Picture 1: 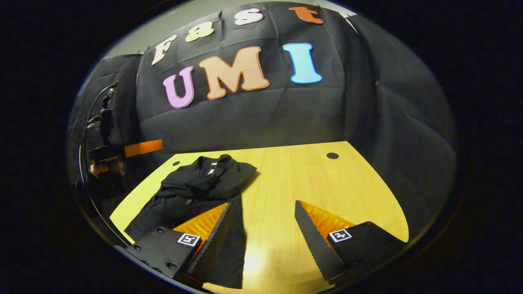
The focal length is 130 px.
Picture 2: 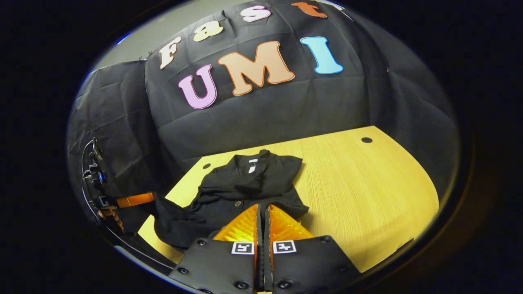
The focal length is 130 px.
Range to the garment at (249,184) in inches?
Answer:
Around 15.6 inches.
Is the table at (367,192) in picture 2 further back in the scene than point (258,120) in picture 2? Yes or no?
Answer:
no
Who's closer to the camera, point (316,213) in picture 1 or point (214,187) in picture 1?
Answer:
Point (316,213) in picture 1 is nearer.
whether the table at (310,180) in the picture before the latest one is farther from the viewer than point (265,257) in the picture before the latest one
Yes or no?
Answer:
yes
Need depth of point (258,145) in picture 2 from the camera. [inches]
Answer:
Depth: 32.6 inches.
